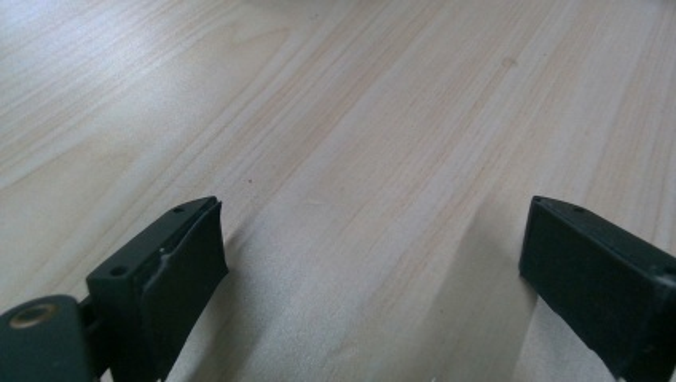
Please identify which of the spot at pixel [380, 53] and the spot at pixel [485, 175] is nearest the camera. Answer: the spot at pixel [485, 175]
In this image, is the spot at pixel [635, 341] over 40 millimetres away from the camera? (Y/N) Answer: Y
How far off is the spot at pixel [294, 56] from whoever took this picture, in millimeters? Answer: 141 millimetres
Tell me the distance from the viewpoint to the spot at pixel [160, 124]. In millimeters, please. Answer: 125 millimetres
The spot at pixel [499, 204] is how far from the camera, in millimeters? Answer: 110 millimetres
